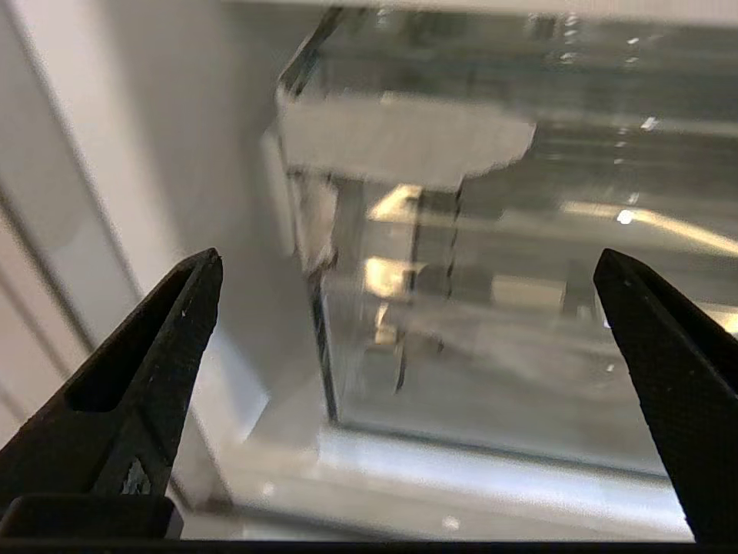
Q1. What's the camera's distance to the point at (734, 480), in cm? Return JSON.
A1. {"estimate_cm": 7.8}

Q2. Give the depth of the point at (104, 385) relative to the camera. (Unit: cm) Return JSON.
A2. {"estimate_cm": 8.3}

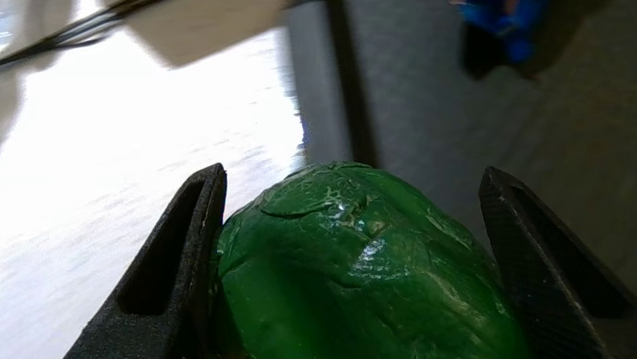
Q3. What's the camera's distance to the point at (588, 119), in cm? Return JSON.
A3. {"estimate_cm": 22.0}

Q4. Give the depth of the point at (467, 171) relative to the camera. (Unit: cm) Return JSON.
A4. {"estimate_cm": 22.8}

